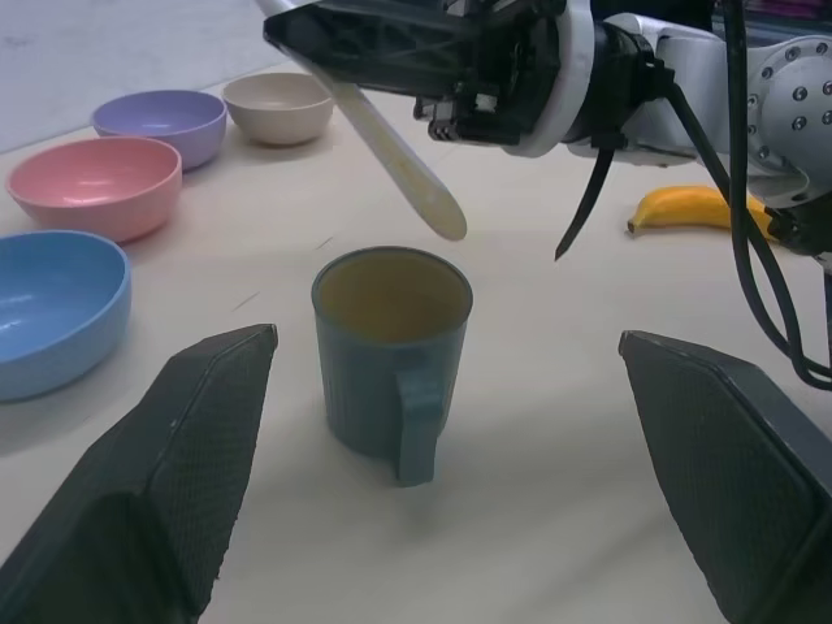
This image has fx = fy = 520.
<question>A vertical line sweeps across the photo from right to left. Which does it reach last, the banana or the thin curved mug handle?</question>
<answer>the thin curved mug handle</answer>
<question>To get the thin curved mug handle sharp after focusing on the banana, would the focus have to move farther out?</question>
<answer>no</answer>
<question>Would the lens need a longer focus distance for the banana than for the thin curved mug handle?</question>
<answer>yes</answer>
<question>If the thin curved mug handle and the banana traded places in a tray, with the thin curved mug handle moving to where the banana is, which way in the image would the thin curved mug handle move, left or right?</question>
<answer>right</answer>
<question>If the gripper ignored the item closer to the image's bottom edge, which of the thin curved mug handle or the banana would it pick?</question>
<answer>the banana</answer>
